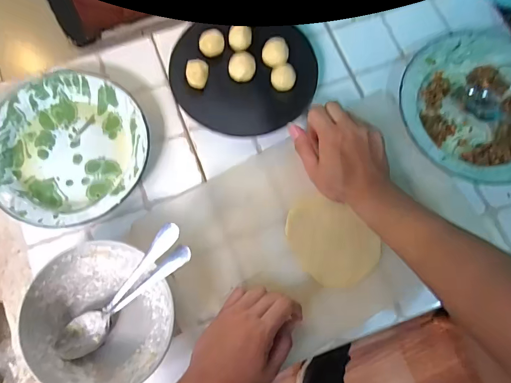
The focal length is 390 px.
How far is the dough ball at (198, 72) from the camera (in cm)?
53.5
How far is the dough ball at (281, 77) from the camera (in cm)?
54.0
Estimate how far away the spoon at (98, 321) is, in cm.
44.5
